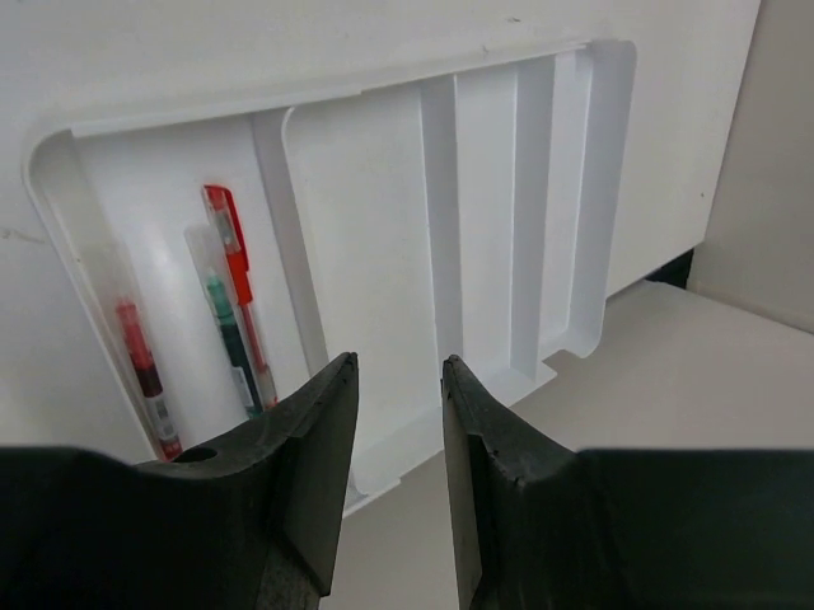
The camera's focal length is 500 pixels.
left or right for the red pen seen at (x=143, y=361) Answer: Left
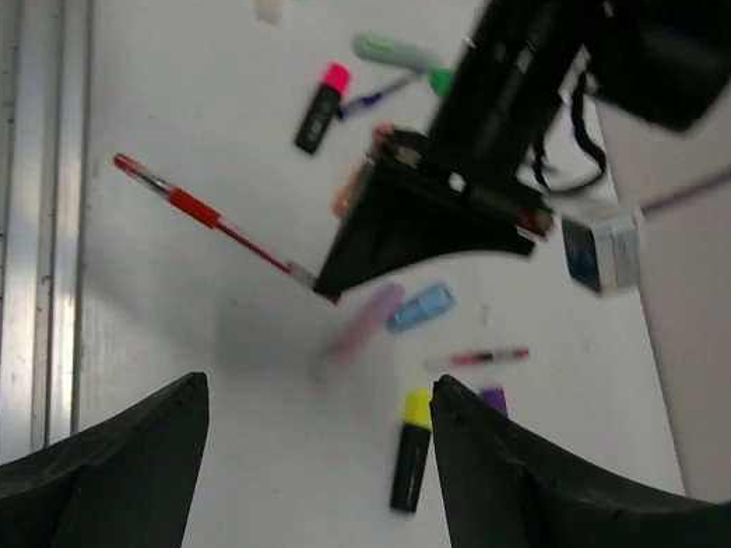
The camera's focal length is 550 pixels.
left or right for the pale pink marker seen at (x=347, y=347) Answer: Right
